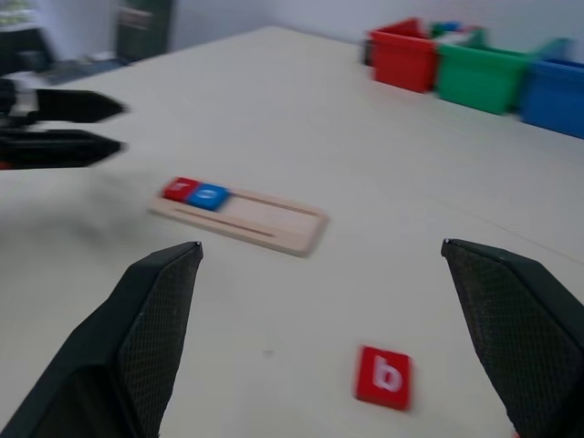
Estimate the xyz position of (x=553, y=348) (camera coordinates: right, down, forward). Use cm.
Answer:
(4.7, 2.3, 6.2)

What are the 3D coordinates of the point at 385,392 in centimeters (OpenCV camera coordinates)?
(5.6, 9.9, 20.3)

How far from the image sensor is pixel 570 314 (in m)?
0.063

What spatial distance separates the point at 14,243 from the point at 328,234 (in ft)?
0.897

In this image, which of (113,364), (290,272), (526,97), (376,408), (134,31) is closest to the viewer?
(113,364)

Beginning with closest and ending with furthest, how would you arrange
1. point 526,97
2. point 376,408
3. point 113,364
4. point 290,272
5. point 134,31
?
1. point 113,364
2. point 376,408
3. point 290,272
4. point 526,97
5. point 134,31

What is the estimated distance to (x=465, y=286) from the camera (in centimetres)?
9.2

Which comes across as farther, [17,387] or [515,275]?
[17,387]

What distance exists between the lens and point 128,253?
0.300 m

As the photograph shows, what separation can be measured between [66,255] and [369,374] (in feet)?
0.835

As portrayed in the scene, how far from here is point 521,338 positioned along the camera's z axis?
0.229 feet

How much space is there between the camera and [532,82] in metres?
0.468

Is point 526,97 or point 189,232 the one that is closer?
point 189,232

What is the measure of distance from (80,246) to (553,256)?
394 millimetres

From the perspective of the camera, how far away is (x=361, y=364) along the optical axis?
216 mm

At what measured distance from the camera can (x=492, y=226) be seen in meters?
0.320

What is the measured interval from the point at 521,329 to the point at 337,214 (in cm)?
26.8

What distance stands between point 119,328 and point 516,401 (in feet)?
0.254

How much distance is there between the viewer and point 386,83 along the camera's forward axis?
24.58 inches

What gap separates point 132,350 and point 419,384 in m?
0.197

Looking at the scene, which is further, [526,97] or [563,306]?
[526,97]

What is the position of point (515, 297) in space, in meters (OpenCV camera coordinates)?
(0.046, 0.016, 0.072)

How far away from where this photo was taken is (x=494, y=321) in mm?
79
